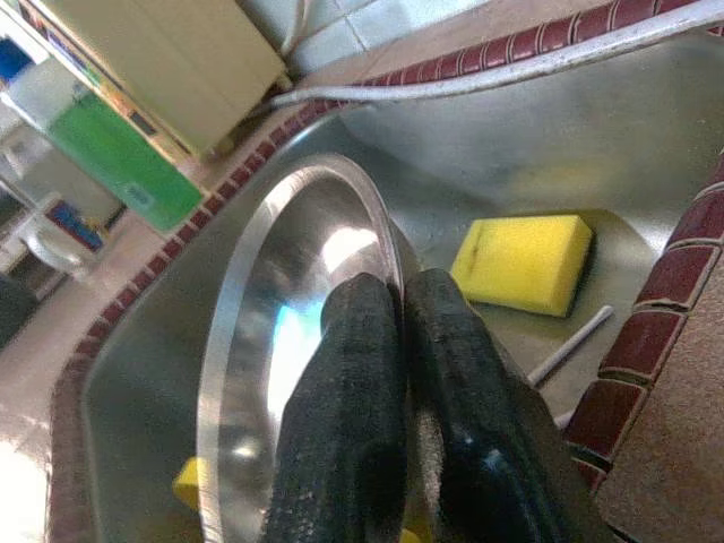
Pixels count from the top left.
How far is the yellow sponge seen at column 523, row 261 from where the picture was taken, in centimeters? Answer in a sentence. The camera is separated from the yellow sponge seen at column 523, row 261 by 30.7 cm.
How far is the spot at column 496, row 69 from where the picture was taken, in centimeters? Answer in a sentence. The camera is separated from the spot at column 496, row 69 by 23.8 cm.
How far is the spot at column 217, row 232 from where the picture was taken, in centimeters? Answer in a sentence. The camera is separated from the spot at column 217, row 232 by 44.3 cm.
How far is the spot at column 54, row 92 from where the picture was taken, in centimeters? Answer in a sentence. The camera is separated from the spot at column 54, row 92 by 38.7 cm.
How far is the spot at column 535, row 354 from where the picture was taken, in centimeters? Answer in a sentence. The camera is separated from the spot at column 535, row 354 by 28.4 cm.
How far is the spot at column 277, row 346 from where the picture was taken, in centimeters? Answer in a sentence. The camera is separated from the spot at column 277, row 346 by 21.4 cm.
